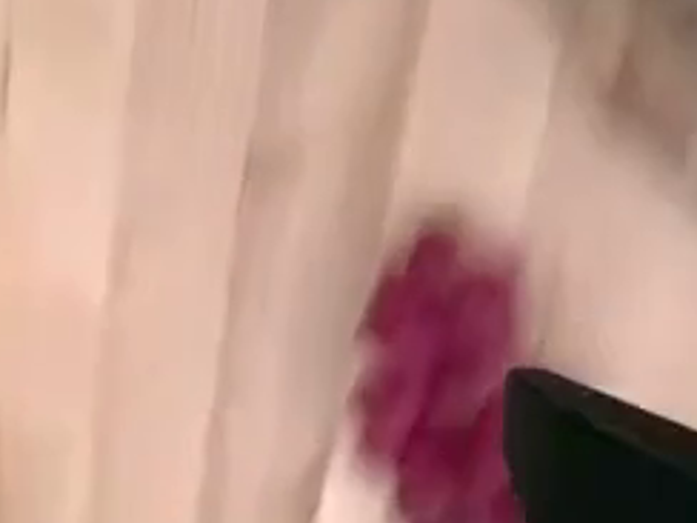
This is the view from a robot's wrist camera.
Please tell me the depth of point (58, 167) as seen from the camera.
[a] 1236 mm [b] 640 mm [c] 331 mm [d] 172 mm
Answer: c
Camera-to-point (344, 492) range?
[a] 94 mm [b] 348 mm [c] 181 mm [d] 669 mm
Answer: b
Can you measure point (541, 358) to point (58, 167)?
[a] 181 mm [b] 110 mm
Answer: a
